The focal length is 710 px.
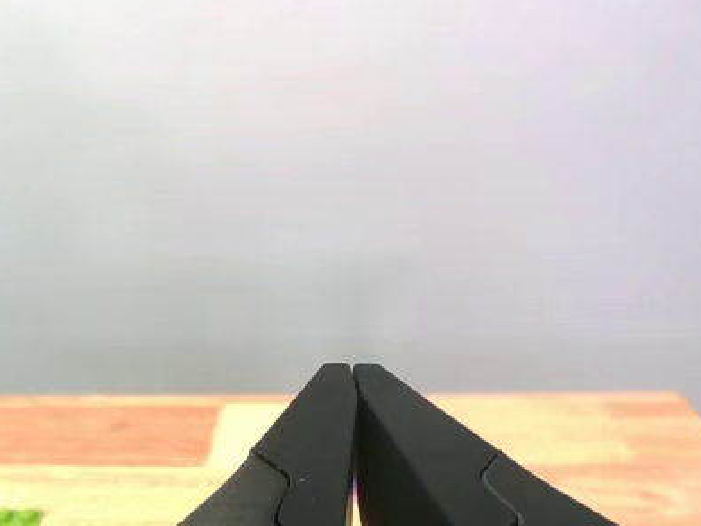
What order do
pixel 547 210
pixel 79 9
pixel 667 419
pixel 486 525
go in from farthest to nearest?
pixel 547 210
pixel 79 9
pixel 667 419
pixel 486 525

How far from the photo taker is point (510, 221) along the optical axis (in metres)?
1.077

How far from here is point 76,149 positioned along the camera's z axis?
102.6 centimetres

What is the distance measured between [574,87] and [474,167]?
0.173 m

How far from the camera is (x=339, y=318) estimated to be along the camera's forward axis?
113.1 centimetres

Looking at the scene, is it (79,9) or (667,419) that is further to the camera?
(79,9)

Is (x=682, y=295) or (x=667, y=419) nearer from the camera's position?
(x=667, y=419)

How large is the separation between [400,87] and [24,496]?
29.06 inches

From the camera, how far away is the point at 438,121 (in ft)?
3.353

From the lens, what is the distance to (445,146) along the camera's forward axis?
3.396ft

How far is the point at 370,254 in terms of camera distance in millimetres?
1093

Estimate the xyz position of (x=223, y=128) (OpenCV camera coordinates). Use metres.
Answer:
(-0.186, -0.196, 1.020)

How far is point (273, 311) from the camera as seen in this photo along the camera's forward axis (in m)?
1.124

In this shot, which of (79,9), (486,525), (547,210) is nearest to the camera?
(486,525)

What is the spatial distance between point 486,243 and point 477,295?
8.6 centimetres

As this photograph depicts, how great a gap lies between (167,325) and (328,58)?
19.30 inches

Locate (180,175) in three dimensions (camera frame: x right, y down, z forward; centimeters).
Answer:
(-25.5, -13.1, 104.3)

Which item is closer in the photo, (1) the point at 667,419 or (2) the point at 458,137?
(1) the point at 667,419

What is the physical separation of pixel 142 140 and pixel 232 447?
0.641 meters

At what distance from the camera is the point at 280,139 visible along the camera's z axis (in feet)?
3.371

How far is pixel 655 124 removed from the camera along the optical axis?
1.028 m

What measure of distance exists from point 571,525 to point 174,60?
100.8 centimetres

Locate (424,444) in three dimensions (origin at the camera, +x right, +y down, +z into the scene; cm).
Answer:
(0.8, 2.0, 7.8)
